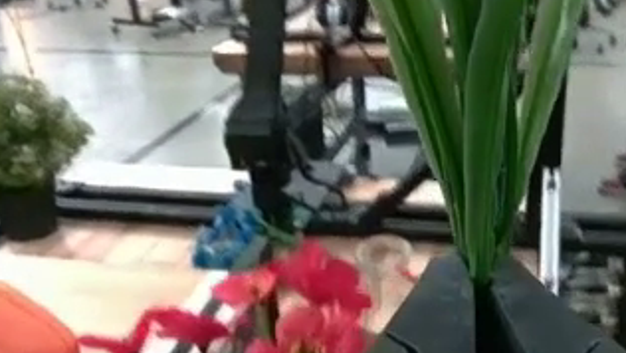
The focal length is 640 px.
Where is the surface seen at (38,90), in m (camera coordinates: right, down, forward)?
(-0.338, -0.109, 0.873)

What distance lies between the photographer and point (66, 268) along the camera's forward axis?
1.846 feet

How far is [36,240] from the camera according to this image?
939 millimetres

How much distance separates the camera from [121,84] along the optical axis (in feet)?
15.26

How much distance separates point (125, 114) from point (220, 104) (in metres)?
0.56

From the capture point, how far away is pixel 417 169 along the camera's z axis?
2.625 feet

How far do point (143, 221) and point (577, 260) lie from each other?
1.965 feet

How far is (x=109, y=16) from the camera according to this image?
584.0 cm

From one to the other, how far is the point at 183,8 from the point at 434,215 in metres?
5.15

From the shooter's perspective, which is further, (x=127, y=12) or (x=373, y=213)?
(x=127, y=12)

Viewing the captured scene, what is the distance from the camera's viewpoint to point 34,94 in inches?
34.12

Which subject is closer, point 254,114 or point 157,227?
point 254,114

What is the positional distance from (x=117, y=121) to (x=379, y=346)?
408.8cm

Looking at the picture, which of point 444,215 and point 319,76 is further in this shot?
point 319,76

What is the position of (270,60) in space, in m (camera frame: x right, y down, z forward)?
(-0.050, -0.148, 0.838)

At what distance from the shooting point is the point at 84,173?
108.4 cm

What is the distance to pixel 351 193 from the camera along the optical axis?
0.94 m
